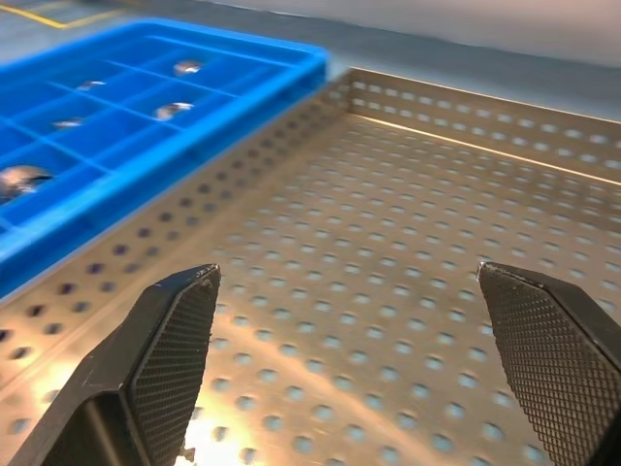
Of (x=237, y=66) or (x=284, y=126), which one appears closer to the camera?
(x=284, y=126)

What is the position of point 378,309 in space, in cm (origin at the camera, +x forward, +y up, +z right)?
(21.9, -4.5, 4.3)

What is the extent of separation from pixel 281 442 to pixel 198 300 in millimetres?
112

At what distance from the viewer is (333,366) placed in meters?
0.193

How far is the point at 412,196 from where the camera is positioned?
0.292m

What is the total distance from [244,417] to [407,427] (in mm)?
73

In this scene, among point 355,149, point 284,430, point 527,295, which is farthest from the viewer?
point 355,149

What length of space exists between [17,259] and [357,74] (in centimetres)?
30.1

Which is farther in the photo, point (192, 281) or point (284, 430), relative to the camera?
point (284, 430)

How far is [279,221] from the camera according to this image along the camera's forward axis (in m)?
0.272

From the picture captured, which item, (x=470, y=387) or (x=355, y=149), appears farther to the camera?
(x=355, y=149)

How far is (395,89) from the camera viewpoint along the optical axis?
347 millimetres

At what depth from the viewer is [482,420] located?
0.566ft

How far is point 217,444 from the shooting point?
16.7 centimetres

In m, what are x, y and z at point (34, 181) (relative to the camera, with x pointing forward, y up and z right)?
(0.271, 0.034, -0.189)

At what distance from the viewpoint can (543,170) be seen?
0.304 metres

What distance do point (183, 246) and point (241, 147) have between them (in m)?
0.079

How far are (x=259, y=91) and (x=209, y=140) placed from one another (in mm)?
70

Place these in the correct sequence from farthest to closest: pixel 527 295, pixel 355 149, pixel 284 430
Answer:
pixel 355 149, pixel 284 430, pixel 527 295

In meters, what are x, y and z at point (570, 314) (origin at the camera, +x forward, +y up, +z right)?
(0.069, -0.015, 0.049)

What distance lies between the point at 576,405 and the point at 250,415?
14.1 centimetres

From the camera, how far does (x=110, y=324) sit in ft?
0.703

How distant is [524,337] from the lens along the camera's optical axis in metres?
0.083
